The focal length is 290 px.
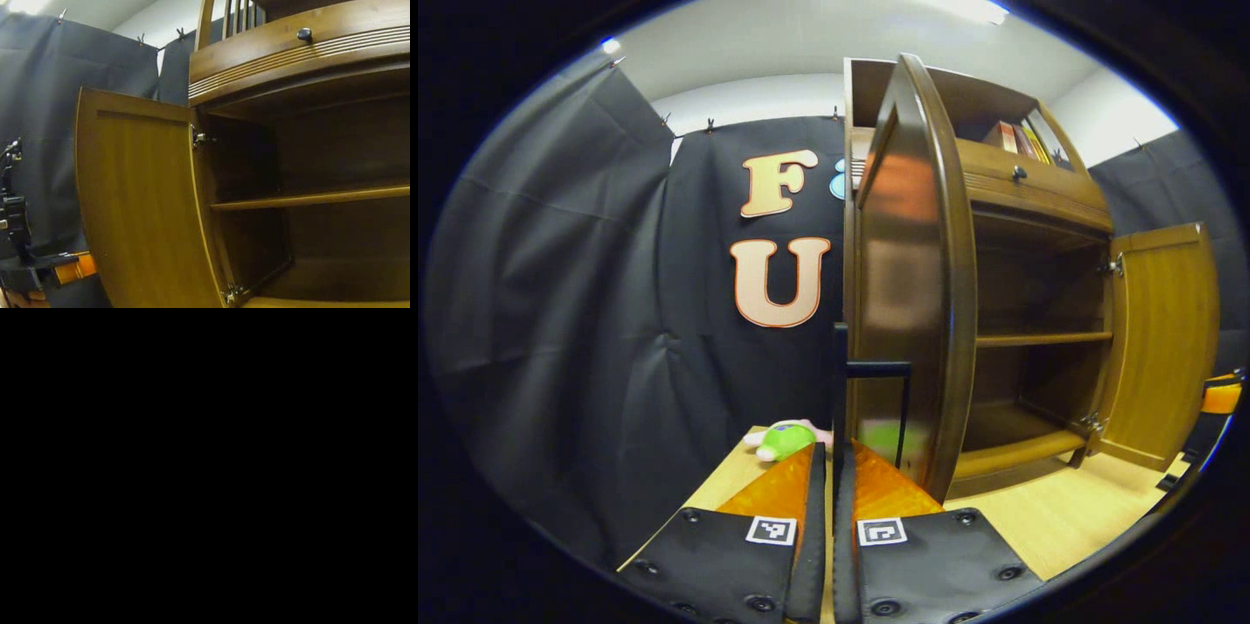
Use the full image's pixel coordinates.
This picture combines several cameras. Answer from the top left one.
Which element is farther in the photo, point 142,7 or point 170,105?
point 142,7

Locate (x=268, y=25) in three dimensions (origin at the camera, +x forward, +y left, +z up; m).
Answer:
(0.522, -0.101, 0.305)

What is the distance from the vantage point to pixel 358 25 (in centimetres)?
39.4

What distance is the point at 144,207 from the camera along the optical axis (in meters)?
0.533

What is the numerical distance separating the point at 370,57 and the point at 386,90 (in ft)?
0.638

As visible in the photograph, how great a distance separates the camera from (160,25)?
5.561 ft

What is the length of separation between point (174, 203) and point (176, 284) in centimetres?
19.0

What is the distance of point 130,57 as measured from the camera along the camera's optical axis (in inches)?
53.89

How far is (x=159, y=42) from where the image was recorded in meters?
1.589

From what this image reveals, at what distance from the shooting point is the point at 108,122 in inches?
19.81

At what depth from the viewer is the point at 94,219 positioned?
1.495 ft

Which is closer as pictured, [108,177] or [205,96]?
[108,177]

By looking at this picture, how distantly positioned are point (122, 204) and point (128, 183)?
0.044 m

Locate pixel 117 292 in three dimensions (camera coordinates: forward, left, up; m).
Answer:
(0.440, 0.189, -0.260)

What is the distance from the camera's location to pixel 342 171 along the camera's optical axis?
2.519 feet

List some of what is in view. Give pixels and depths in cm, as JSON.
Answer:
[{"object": "wooden shoe cabinet", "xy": [331, 43], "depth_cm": 42.5}]

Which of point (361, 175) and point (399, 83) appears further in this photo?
point (361, 175)

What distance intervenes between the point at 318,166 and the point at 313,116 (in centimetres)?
18.8
